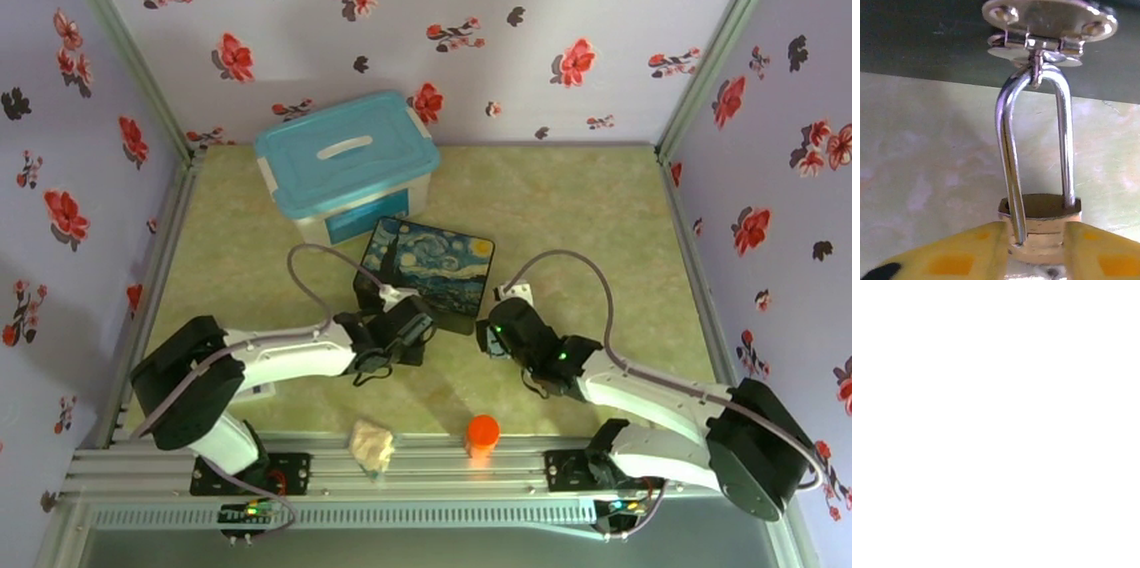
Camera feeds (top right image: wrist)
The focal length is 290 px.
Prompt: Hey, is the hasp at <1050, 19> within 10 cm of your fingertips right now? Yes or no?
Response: Yes

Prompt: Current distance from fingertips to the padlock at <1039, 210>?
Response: 0.1 in

